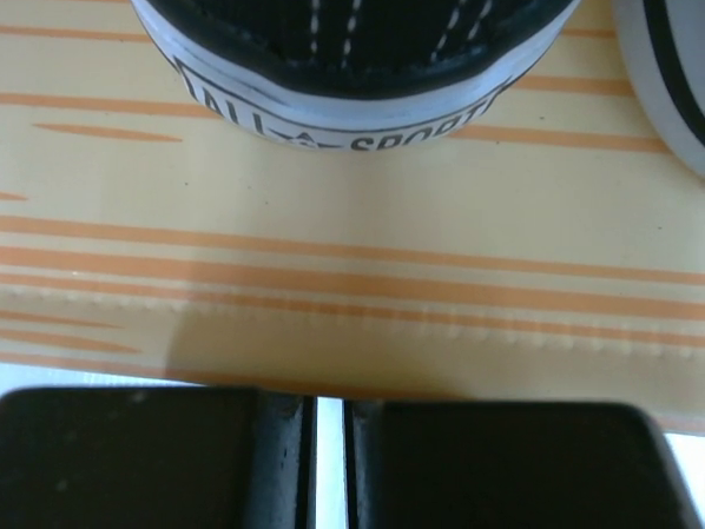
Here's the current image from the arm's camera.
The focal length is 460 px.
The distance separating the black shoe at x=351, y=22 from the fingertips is 0.12m.
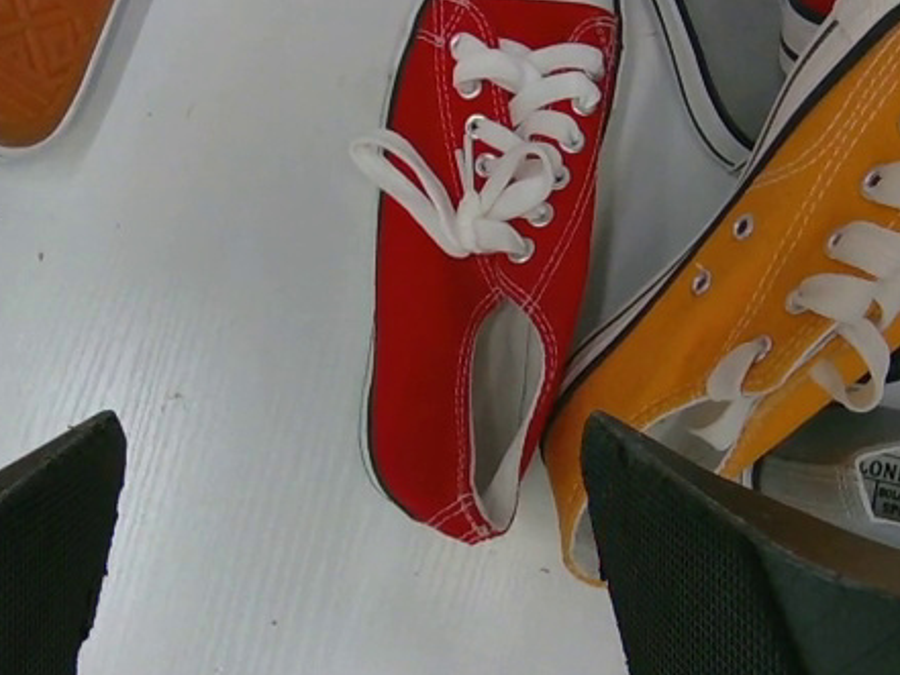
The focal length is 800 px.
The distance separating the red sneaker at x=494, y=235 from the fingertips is 0.15m.
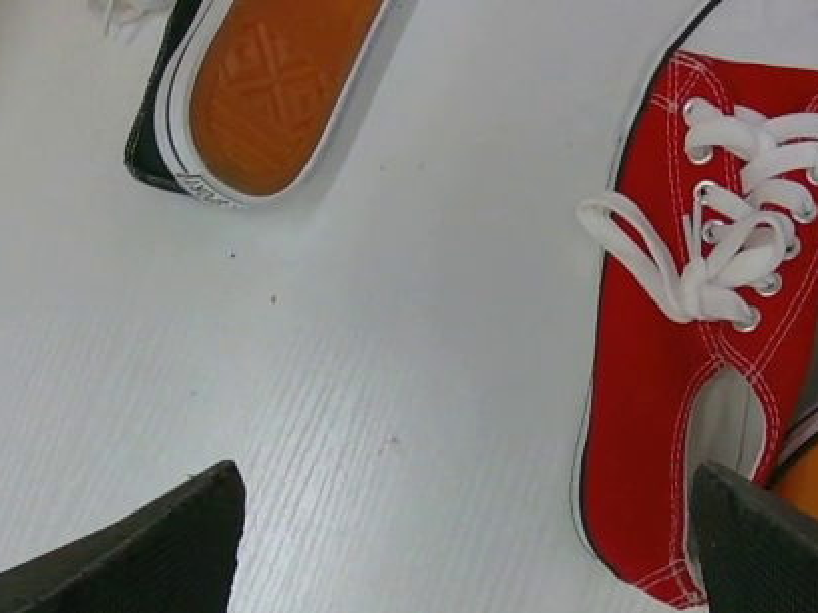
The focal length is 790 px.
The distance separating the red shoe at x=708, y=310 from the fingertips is 0.16m.
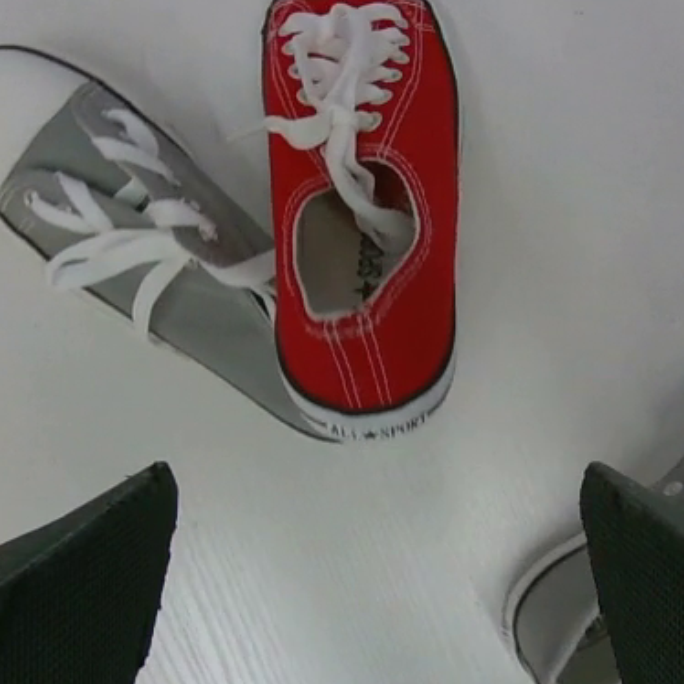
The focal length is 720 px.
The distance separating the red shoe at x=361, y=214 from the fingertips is 0.12m.
